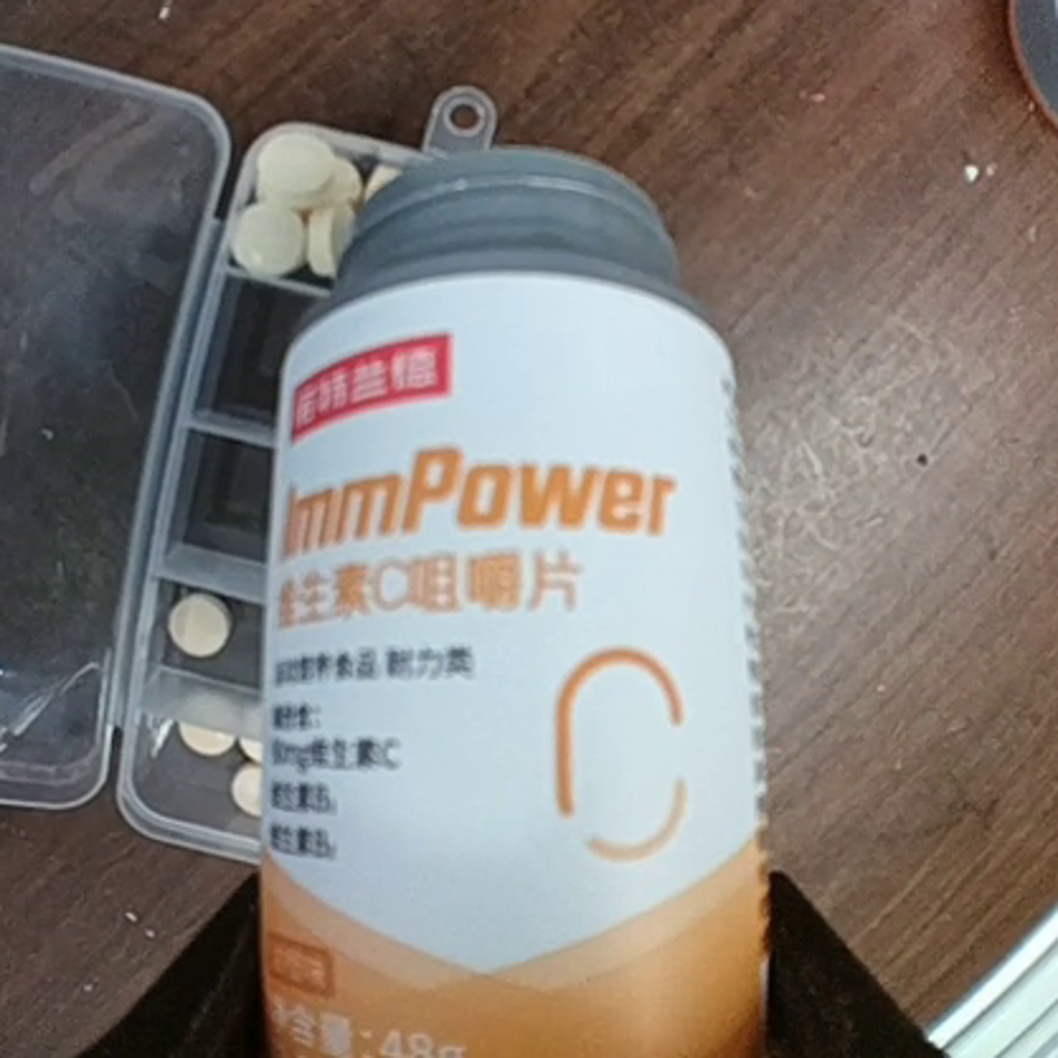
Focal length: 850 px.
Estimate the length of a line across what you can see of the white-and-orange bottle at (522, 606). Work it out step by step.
Real size: about 4.4 cm
Edges: (270, 606), (752, 606)
Size in the image = 752 - 270 = 482 px
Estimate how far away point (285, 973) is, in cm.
6.4
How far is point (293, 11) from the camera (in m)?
0.137
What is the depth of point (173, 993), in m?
0.067
